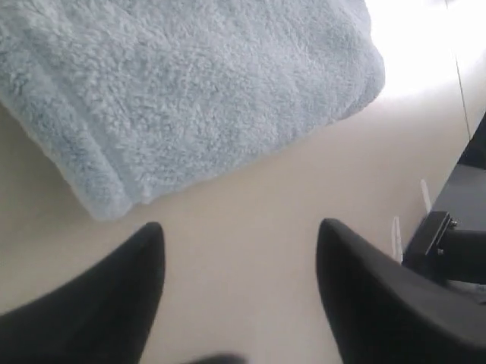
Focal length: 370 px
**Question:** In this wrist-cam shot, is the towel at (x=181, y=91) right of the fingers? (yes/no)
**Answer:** no

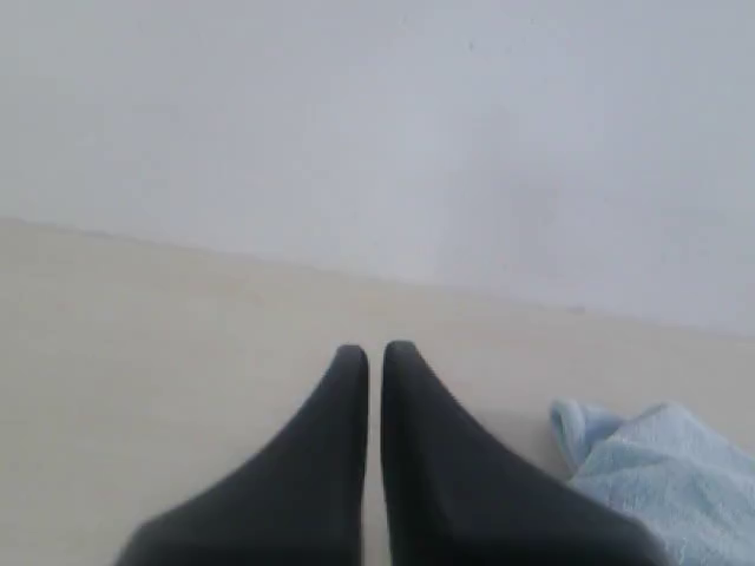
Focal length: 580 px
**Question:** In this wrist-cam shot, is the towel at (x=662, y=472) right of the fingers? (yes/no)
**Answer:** yes

